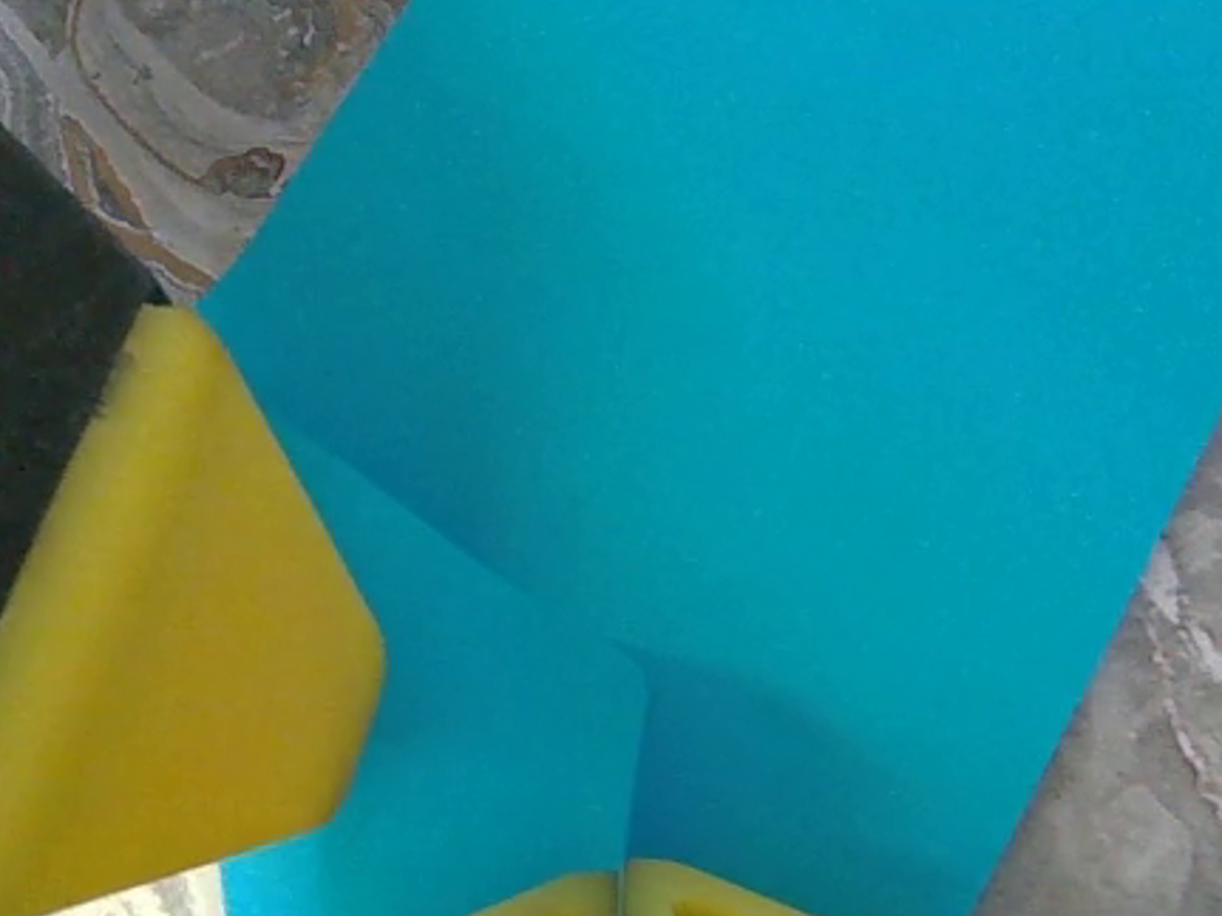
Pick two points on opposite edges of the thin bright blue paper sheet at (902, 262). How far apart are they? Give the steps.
Physical size ≈ 9.6 cm
Edges: (402, 17), (1214, 416)
Size in pixels = √((1214 - 402)² + (416 - 17)²) = 905 px
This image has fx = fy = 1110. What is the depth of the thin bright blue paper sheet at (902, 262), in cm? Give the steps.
Distance from the camera = focal length × physical size / size in pixels = 1110 × 9.6 / 905 = 11.8 cm
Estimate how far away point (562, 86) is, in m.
0.121
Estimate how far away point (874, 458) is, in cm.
10.2
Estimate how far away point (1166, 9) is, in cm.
10.7
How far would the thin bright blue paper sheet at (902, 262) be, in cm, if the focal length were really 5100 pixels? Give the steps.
Distance from the camera = focal length × physical size / size in pixels = 5100 × 9.6 / 905 = 54.1 cm
